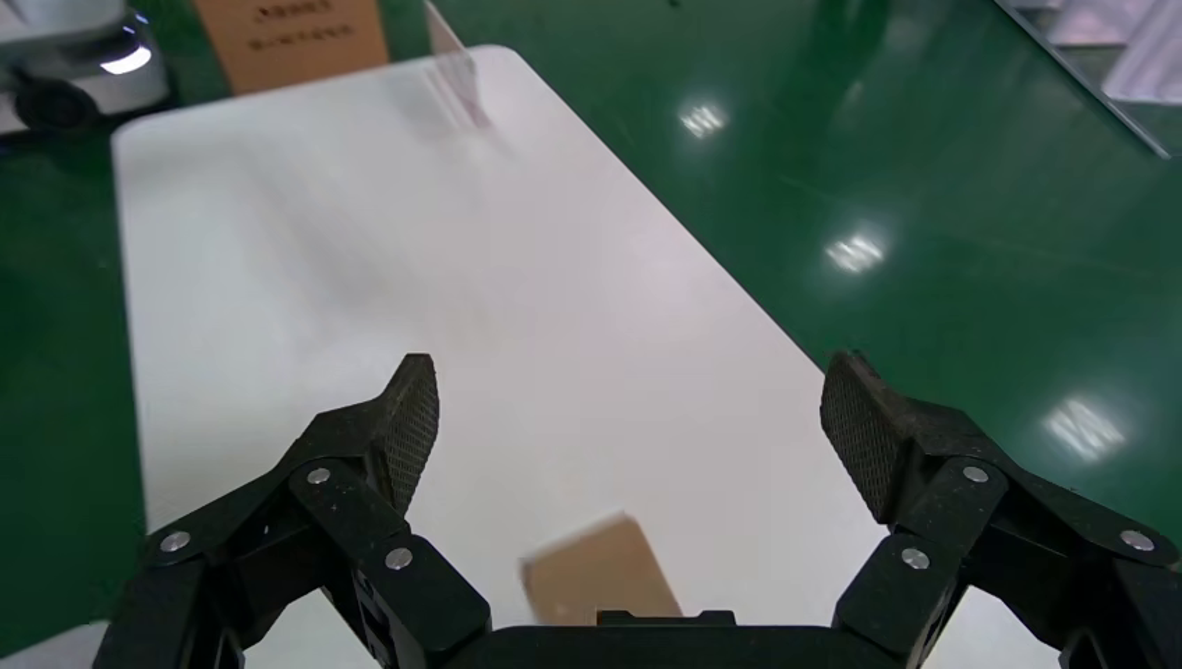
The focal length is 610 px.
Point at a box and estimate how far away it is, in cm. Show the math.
Location: (594, 586)
Edge pixels: (534, 617), (655, 561)
Apparent size = √((655 - 534)² + (617 - 561)²) = 133 px
Real size ≈ 5.0 cm
Distance = focal length × real size / apparent size = 610 × 5.0 / 133 = 22.9 cm
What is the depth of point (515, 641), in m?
0.068
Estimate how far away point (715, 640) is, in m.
0.067
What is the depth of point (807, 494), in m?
0.468
